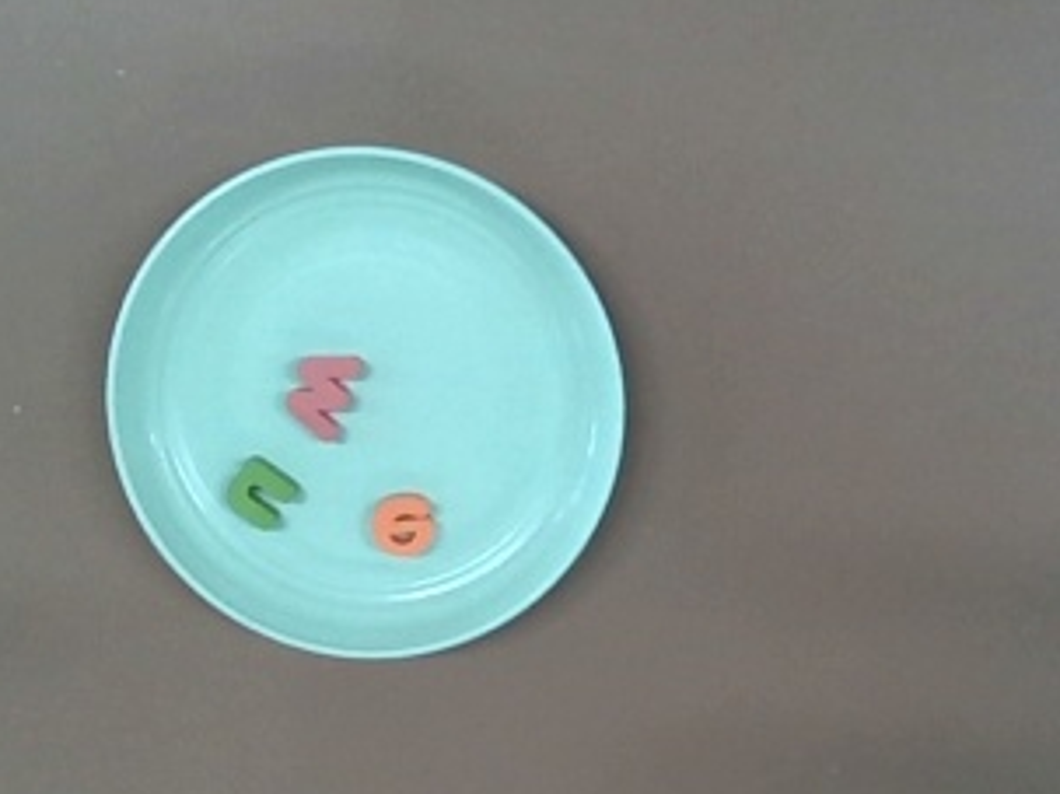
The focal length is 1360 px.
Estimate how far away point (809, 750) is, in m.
0.578
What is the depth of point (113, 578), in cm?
56.5
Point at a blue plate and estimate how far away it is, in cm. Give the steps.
Location: (397, 264)
Edge pixels: (110, 402), (624, 402)
Size in the image = 624 − 110 = 514 px
Actual size ≈ 19.8 cm
Depth = focal length × actual size ÷ size in the image = 1360 × 19.8 ÷ 514 = 52.4 cm
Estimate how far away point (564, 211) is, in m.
0.525
